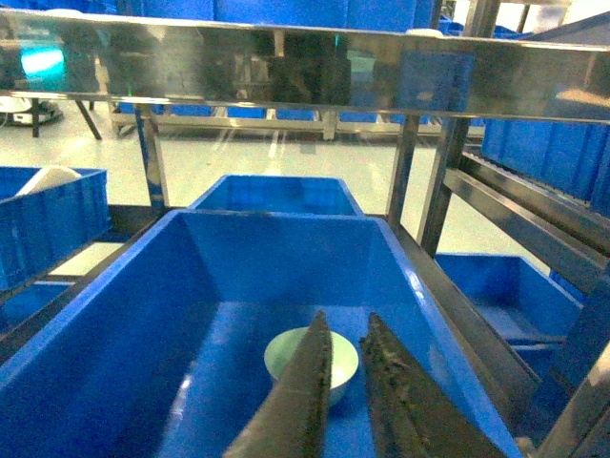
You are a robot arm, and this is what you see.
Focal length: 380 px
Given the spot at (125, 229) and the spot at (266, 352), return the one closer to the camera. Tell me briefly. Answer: The spot at (266, 352) is nearer the lens.
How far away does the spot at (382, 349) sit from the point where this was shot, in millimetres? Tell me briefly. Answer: 81 millimeters.
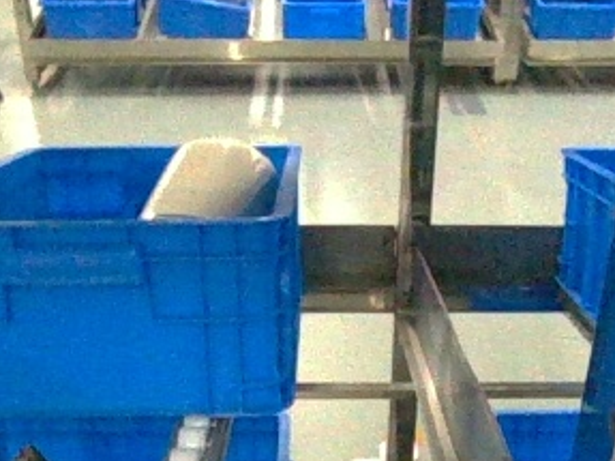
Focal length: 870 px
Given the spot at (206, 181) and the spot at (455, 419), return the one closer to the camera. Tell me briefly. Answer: The spot at (455, 419) is nearer the lens.
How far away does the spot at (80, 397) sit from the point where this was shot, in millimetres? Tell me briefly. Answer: 682 millimeters.
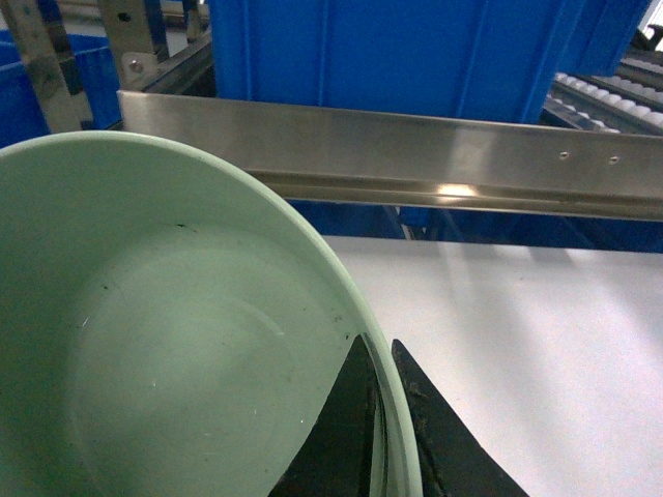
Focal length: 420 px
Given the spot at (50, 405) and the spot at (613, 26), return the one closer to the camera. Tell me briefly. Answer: The spot at (50, 405) is nearer the lens.
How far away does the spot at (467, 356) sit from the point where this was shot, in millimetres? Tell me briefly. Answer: 434 millimeters.
